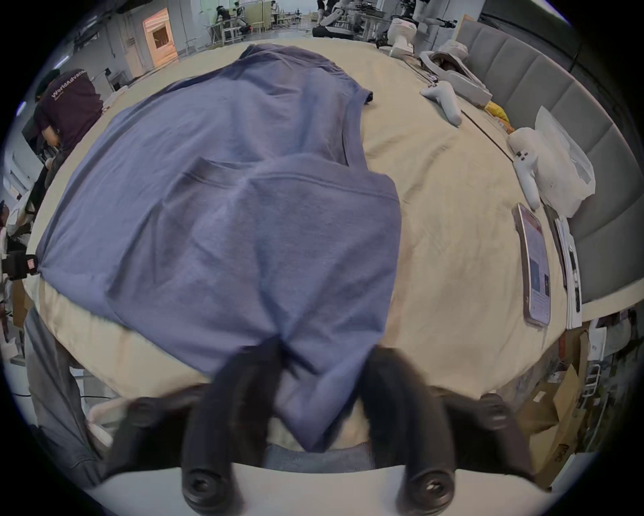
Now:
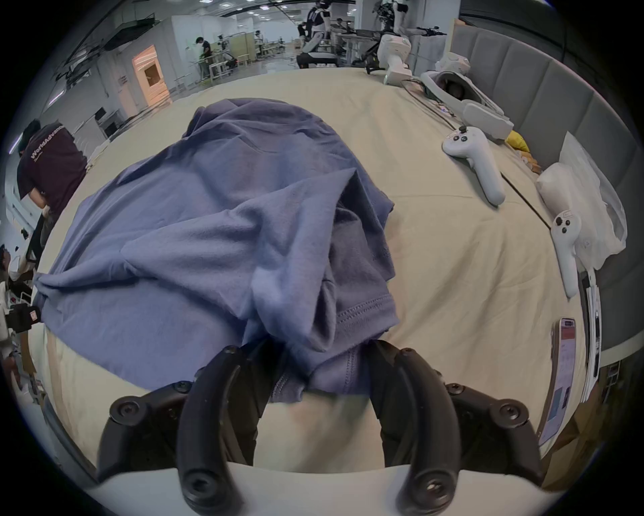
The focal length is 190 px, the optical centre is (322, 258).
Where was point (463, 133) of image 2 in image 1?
[435, 83]
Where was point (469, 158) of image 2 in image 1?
[437, 97]
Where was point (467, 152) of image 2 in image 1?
[435, 93]
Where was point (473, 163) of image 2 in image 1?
[439, 100]
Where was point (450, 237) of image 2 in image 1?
[410, 120]
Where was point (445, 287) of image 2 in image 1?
[404, 134]
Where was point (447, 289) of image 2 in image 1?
[405, 135]
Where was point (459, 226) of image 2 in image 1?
[418, 119]
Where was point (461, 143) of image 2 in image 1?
[432, 88]
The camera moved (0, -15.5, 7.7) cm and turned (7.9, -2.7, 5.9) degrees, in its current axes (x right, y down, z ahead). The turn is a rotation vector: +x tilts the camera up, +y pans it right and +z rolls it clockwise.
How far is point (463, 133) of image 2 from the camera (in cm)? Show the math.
Same point in image 1: (435, 83)
Lens distortion: too large to triangulate
Depth ~ 18.0 cm
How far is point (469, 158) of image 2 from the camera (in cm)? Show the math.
Same point in image 1: (437, 97)
Lens distortion: too large to triangulate
Depth ~ 18.1 cm
